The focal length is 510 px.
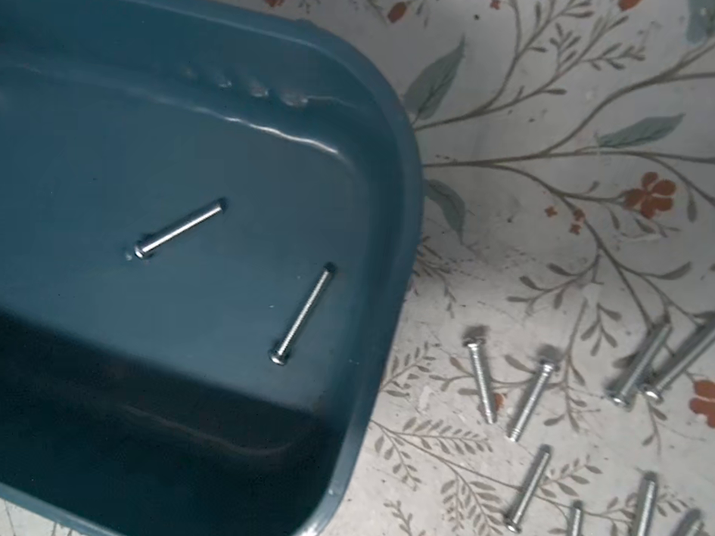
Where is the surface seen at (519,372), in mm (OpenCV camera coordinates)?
(64, 40, 213)

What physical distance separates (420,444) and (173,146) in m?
0.16

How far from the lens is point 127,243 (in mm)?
225

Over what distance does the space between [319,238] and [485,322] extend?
0.248 ft

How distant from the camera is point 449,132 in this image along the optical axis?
21.8 centimetres

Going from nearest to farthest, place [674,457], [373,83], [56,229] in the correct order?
[373,83] → [674,457] → [56,229]

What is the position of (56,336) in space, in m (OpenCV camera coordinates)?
(-0.144, 0.030, 0.226)

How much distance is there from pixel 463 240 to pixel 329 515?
0.379ft

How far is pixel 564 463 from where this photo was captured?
21.0 cm

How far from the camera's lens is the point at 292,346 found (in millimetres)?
218

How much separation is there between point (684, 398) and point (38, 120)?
297mm

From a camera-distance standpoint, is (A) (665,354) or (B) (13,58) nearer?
(A) (665,354)

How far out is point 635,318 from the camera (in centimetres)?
20.9

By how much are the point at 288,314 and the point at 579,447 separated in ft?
0.42

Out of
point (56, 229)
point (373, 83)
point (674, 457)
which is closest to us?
point (373, 83)

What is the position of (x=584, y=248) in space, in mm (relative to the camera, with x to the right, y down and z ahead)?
(87, -6, 212)

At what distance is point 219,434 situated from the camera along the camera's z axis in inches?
8.64

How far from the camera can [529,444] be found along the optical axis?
0.21m

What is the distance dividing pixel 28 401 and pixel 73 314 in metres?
0.04

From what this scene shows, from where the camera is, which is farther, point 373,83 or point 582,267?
point 582,267

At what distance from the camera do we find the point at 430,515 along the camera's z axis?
0.21 m

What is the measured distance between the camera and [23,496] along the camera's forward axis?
16.0cm
